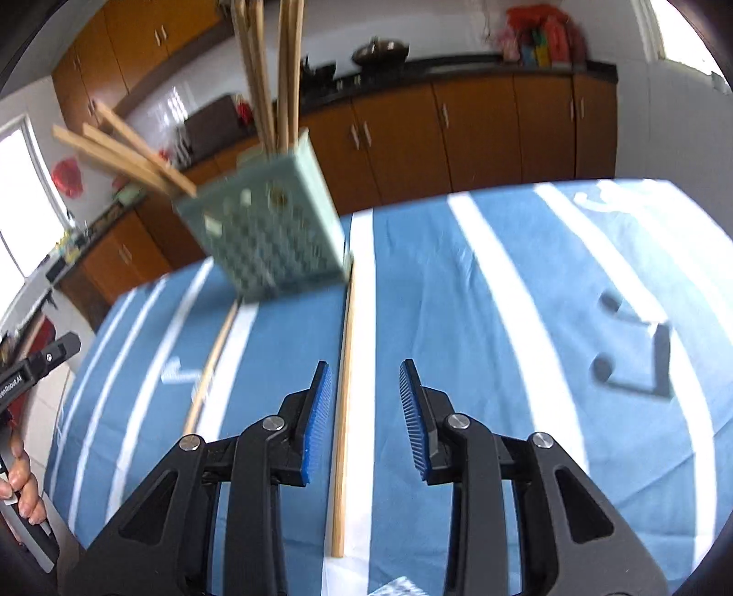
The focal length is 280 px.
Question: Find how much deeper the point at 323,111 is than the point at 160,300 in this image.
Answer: approx. 69.1 centimeters

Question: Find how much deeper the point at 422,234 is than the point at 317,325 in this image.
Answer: approx. 5.5 centimeters

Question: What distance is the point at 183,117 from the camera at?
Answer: approx. 145.3 centimeters

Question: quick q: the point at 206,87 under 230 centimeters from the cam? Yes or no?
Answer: yes

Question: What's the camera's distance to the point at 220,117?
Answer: approx. 144.9 centimeters

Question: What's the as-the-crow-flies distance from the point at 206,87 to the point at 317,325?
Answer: approx. 212.4 centimeters

